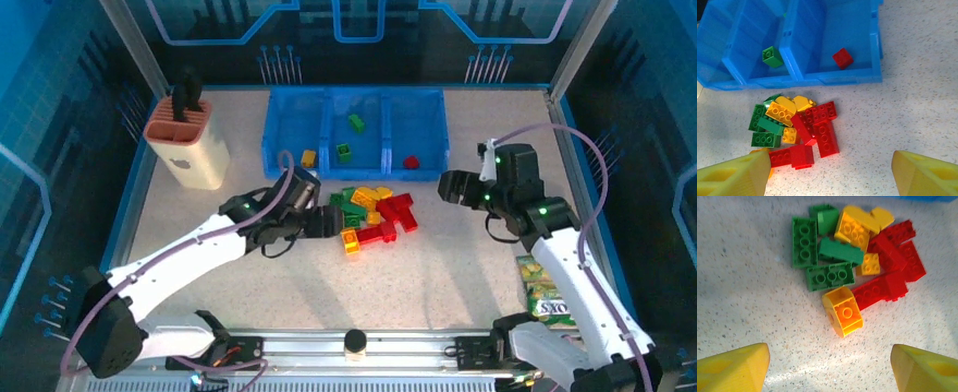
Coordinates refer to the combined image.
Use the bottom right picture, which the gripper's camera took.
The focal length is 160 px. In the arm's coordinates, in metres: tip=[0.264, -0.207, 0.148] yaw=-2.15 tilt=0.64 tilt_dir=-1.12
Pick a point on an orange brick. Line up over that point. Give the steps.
Orange brick: at (843, 311)
Spot straight below the gripper: (795, 325)
Offset right in the image: about 0.052 m
Offset up in the image: about 0.020 m
Image right, in the arm's axes = (cos(yaw), sin(yaw)) = (cos(-2.15), sin(-2.15)) = (-0.547, -0.837)
Image up, in the arm's axes = (-sin(yaw), cos(yaw)) = (0.837, -0.547)
Move = offset right * image right + offset up * image up = 0.052 * (-0.547, -0.837) + 0.020 * (0.837, -0.547) = (-0.012, -0.054) m
Target = tip + move = (0.264, -0.207) + (-0.012, -0.054) = (0.252, -0.261) m
Distance to move = sqrt((-0.012)^2 + (-0.054)^2) = 0.055 m
Already lined up (within 0.02 m)? 0.055 >= 0.02, so no
